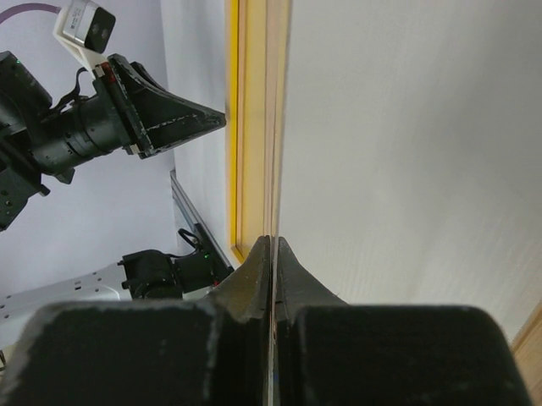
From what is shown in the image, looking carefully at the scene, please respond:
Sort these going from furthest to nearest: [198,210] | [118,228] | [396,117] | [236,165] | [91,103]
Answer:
1. [118,228]
2. [198,210]
3. [236,165]
4. [91,103]
5. [396,117]

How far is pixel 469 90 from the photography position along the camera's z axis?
0.152 m

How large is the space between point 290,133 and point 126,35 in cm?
49.7

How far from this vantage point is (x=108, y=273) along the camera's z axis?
1.671 feet

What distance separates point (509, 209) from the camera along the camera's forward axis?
0.479 ft

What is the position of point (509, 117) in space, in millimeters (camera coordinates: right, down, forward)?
(100, -34, 139)

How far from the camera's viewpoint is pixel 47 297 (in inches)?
18.33

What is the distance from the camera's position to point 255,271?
0.330ft

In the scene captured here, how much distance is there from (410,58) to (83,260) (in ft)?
2.860

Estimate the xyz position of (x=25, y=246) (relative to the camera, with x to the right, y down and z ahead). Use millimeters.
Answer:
(-551, 110, 735)

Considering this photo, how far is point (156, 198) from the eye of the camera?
2.733ft

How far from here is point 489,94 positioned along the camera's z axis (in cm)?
14.5

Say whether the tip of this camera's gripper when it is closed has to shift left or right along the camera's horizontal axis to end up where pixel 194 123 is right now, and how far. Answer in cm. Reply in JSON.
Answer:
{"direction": "left", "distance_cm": 8.3}

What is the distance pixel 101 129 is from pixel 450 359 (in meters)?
0.372

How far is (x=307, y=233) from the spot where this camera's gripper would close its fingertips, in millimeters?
161

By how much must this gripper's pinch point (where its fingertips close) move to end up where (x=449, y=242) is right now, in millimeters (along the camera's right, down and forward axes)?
(96, 7, 27)

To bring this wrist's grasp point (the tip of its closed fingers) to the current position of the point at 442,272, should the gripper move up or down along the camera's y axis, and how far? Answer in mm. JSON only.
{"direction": "down", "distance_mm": 25}

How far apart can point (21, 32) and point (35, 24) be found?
0.085 feet

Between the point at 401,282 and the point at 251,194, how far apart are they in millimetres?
221

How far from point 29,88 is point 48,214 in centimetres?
50.4

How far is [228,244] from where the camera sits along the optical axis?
0.453m

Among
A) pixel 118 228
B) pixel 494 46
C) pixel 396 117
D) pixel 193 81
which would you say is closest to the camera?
pixel 494 46

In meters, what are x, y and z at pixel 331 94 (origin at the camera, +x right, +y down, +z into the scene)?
(0.042, -0.075, 0.241)

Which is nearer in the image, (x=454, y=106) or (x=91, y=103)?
(x=454, y=106)

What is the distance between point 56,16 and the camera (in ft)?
1.858

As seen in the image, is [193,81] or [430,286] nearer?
[430,286]

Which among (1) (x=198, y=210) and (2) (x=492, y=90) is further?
(1) (x=198, y=210)
